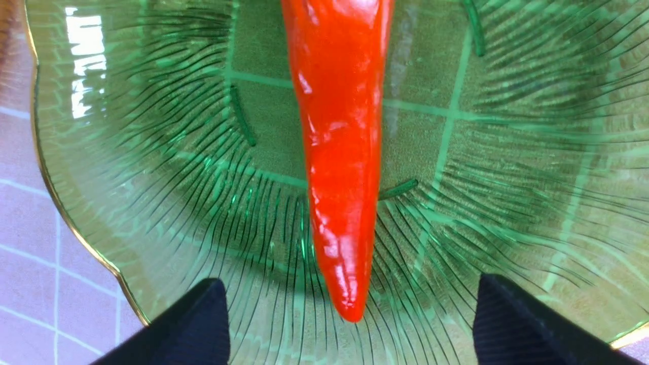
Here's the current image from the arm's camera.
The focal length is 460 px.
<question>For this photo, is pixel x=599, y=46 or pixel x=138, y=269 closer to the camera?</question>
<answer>Pixel x=599, y=46.</answer>
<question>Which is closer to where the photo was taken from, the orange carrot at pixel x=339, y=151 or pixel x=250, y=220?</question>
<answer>The orange carrot at pixel x=339, y=151.</answer>
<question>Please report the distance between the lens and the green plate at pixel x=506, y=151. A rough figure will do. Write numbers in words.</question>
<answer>Seventeen centimetres.</answer>
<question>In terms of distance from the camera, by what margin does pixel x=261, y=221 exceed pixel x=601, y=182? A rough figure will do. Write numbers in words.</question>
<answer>Five centimetres.</answer>
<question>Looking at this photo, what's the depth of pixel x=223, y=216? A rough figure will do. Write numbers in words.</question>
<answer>Twenty-one centimetres.</answer>
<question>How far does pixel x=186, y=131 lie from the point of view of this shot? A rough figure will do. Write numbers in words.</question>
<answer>Twenty-one centimetres.</answer>
